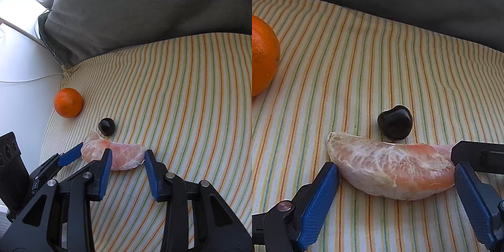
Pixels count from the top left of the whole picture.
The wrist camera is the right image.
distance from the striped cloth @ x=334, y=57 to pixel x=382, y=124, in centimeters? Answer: They're about 8.2 centimeters apart.
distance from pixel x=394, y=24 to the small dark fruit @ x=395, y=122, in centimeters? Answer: They're about 14.5 centimeters apart.
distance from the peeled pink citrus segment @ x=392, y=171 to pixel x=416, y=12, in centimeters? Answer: They're about 21.1 centimeters apart.
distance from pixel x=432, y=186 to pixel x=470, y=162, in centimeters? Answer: They're about 2.9 centimeters apart.
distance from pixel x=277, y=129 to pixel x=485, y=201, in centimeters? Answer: They're about 12.8 centimeters apart.
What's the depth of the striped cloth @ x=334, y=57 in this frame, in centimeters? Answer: The camera is 17.6 centimeters from the striped cloth @ x=334, y=57.
